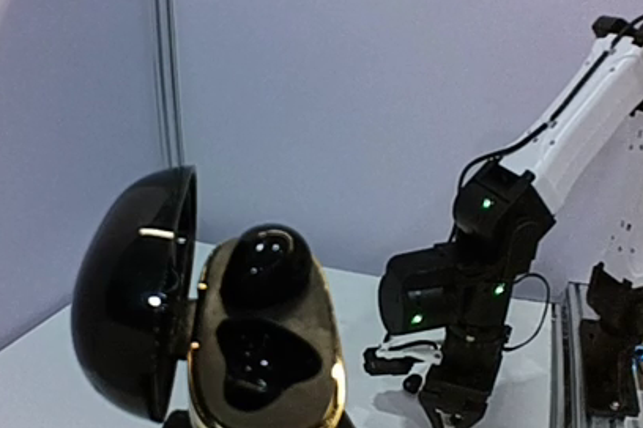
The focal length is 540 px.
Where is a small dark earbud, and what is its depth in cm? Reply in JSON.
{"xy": [268, 266], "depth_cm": 9.0}
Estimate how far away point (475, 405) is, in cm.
44.6
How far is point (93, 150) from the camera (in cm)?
85.1
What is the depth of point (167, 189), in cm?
9.5
